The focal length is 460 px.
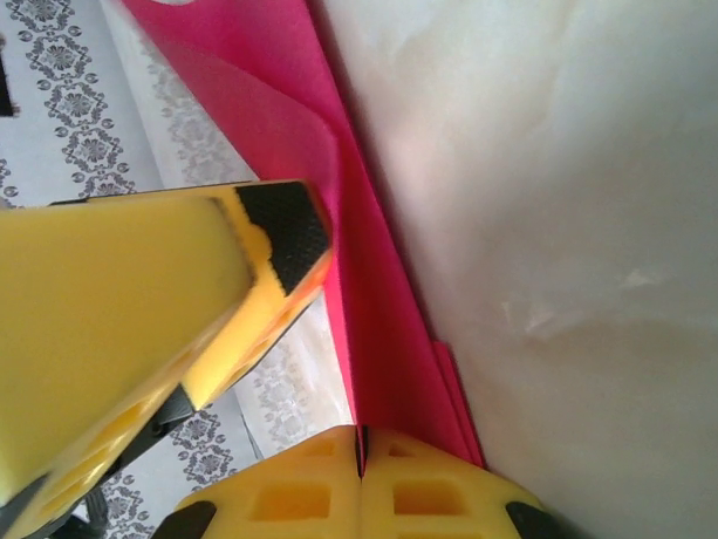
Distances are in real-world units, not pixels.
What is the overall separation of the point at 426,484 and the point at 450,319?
2.5 cm

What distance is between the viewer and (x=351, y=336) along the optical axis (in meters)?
0.09

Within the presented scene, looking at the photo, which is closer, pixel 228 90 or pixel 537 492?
pixel 537 492

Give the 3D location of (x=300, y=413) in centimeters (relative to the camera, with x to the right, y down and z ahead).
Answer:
(-2.8, 6.8, 21.7)

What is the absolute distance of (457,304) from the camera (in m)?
0.07

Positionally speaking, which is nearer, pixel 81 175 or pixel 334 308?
pixel 334 308

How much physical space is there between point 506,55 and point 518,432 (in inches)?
1.88

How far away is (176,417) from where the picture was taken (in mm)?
115

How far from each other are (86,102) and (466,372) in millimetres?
690

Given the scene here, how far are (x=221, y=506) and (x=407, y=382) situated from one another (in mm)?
36

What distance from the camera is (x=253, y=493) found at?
6.5cm

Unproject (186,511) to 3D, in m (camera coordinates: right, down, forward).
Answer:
(-0.023, 0.032, 0.061)

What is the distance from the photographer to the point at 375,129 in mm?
72

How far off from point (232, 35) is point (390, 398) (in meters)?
0.08

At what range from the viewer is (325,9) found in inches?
2.92

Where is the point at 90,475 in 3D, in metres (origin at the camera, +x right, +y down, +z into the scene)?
(-0.044, 0.034, 0.075)

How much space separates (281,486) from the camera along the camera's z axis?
69 millimetres

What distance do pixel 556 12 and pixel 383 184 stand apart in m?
0.04

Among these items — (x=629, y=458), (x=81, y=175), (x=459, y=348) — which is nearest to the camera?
(x=629, y=458)

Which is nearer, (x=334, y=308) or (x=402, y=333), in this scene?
(x=402, y=333)

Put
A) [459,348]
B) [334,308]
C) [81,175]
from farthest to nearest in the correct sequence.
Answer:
[81,175], [334,308], [459,348]

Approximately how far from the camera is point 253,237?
8.5 centimetres

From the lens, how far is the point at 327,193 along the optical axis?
85 mm
